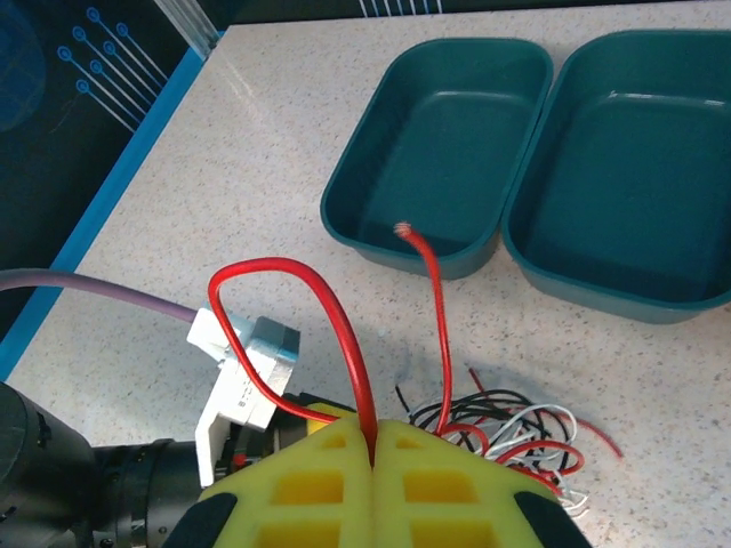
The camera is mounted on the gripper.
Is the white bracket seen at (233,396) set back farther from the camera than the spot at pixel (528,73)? no
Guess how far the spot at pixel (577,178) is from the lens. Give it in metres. about 0.405 metres
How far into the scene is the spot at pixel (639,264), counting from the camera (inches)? about 14.0 inches
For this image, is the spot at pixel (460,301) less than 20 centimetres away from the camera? no
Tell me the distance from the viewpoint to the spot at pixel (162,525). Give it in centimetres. about 20.8 centimetres
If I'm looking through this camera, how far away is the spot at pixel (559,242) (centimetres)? about 38.7 centimetres
